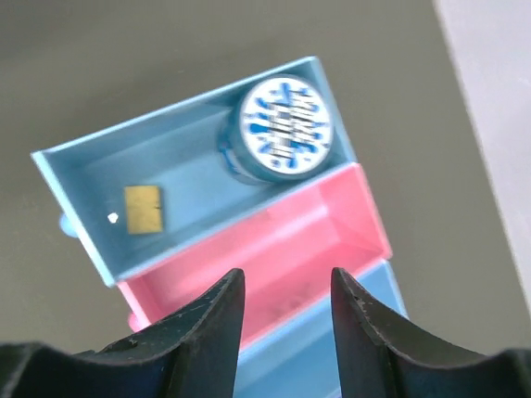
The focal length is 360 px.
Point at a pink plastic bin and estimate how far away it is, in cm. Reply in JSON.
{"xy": [324, 227], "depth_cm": 32.0}
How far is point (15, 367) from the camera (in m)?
0.032
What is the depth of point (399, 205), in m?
0.357
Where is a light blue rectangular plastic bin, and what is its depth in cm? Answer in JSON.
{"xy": [163, 148], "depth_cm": 25.9}
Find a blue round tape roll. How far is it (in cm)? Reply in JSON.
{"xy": [276, 138], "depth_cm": 22.0}
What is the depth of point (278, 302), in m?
0.264
